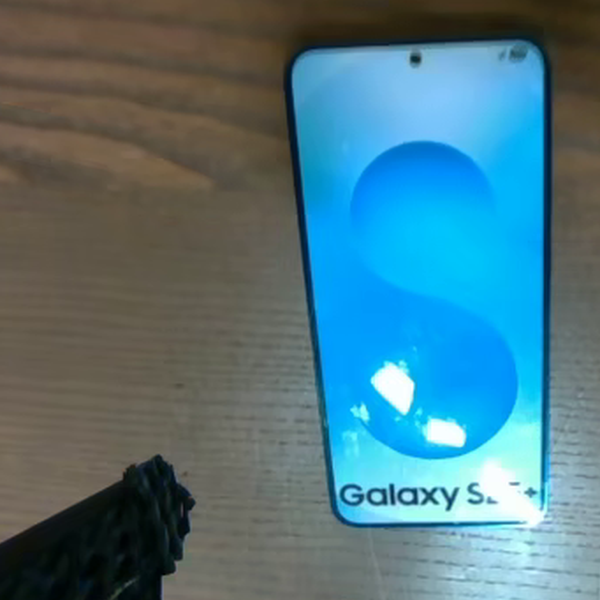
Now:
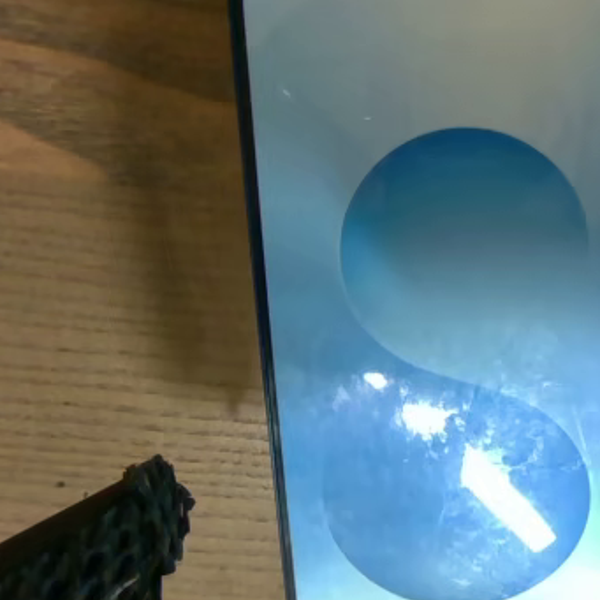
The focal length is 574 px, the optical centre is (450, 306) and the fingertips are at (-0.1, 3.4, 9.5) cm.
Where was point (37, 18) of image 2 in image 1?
[177, 97]
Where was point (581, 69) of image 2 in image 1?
[480, 104]
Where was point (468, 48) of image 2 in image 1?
[417, 96]
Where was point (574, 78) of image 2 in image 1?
[476, 109]
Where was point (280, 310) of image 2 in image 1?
[316, 255]
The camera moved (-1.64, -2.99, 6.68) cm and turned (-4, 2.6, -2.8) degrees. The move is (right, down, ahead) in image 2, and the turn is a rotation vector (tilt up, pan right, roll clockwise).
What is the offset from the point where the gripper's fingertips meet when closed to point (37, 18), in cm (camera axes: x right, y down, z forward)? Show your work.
Match in image 1: (177, 97)
Lens distortion: small
Corrected for the turn = (177, 97) rotated by (4, -2.6, 2.8) degrees = (148, 30)
Disparity in x = 148 - 37 = 111 px
Pixels from centre = 148 - 450 = -302 px
Depth = (focal length · move right - pixels from centre · move ahead) / disparity = (574 · (-1.64) - (-302) · 6.68) / 111 = (-941.36 - (-2017.36)) / 111 = 1076 / 111 = 9.7 cm
Right of the camera ≈ -7.1 cm
Down from the camera ≈ -5.0 cm
From the fingertips = (right, down, depth) - fingertips = (-7.1, -5.0, 9.7) - (-0.1, 3.4, 9.5) = (-7.0, -8.4, 0.2) cm
Between the fingers? no
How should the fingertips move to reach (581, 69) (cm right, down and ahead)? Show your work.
Match in image 1: (480, 104)
Lens distortion: small
Corrected for the turn = (480, 104) rotated by (4, -2.6, 2.8) degrees = (465, 59)
Disparity in x = 465 - 581 = -116 px
Pixels from centre = 465 - 450 = 15 px
Depth = (focal length · move right - pixels from centre · move ahead) / disparity = (574 · (-1.64) - 15 · 6.68) / (-116) = (-941.36 - 100.2) / (-116) = -1041.56 / (-116) = 9.0 cm
Right of the camera = (x - centre x) · depth / focal length = (581 - 450) · 9.0 / 574 = 2.1 cm
Down from the camera = (y - centre y) · depth / focal length = (69 - 306) · 9.0 / 574 = -3.7 cm
From the fingertips = (right, down, depth) - fingertips = (2.1, -3.7, 9.0) - (-0.1, 3.4, 9.5) = (2.2, -7.1, -0.5) cm
Between the fingers? no
